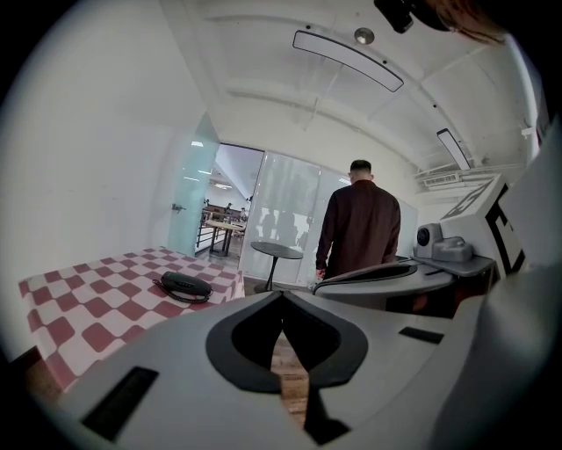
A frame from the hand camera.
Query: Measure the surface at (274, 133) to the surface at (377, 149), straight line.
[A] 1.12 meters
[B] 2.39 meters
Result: B
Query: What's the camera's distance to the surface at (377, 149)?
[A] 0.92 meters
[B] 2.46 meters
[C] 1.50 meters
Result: B
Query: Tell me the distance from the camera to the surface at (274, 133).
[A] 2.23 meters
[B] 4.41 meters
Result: A
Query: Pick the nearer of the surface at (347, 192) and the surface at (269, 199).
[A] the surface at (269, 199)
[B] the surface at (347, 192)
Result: B
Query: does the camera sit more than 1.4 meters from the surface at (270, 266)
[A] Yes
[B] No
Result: A
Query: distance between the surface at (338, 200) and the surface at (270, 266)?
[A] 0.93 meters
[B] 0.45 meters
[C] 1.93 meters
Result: C
